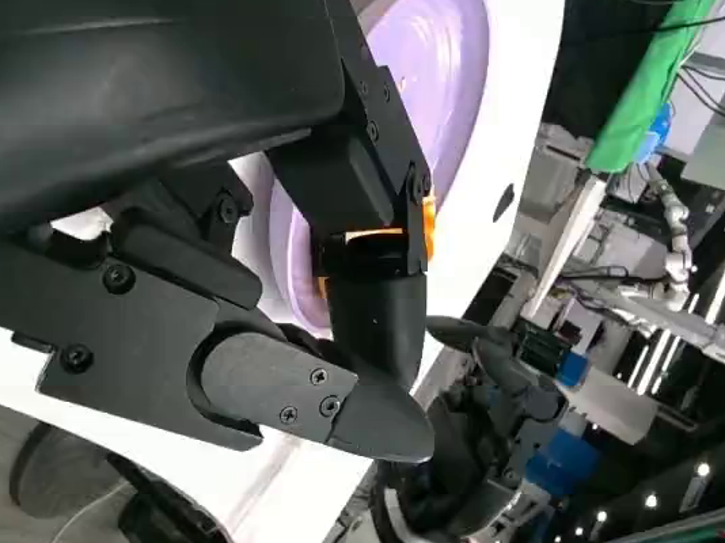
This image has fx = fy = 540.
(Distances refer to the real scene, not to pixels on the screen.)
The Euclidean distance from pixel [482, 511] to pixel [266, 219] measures 19 cm.
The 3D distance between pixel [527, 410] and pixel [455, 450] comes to 5 cm.
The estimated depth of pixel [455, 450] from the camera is 30 cm.
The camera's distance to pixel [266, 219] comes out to 26 cm.
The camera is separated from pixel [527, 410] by 28 cm.
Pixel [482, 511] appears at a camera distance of 29 cm.
